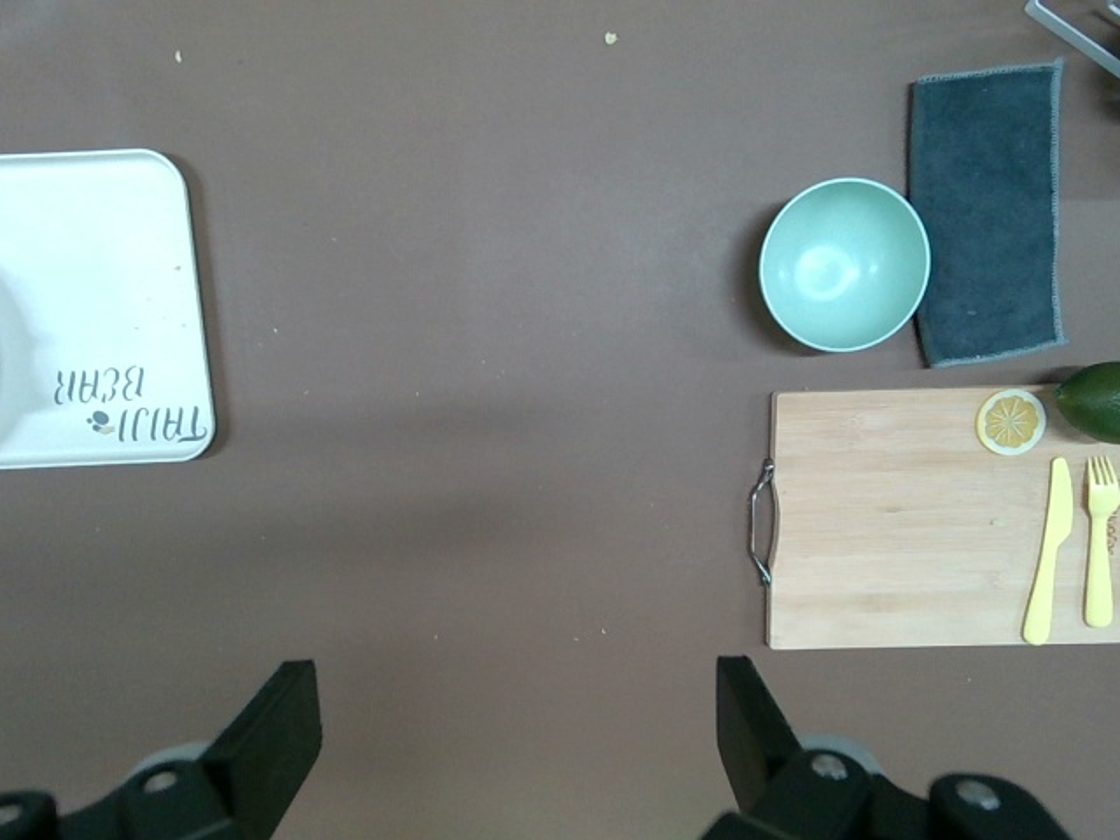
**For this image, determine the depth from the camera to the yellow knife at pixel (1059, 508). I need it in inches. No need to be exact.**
23 inches from the camera.

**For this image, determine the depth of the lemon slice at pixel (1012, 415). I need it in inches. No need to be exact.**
23 inches from the camera.

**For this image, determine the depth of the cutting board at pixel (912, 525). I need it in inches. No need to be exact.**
24 inches from the camera.

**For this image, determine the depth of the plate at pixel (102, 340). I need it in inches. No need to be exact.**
23 inches from the camera.

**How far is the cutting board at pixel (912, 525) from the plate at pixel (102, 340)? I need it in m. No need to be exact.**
About 0.74 metres, straight-line.

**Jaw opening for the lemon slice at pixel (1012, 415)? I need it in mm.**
59 millimetres or so.

